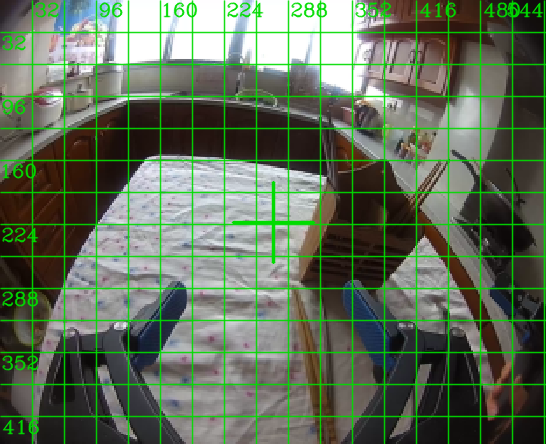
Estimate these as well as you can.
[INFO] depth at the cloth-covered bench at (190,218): 13.6 inches.
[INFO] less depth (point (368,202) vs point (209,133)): Point (368,202).
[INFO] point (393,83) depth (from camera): 39.3 inches.
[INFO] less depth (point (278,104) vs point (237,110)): Point (237,110).
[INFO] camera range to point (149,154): 50.2 inches.
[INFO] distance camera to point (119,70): 37.1 inches.
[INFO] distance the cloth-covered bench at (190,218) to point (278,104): 55.0 inches.
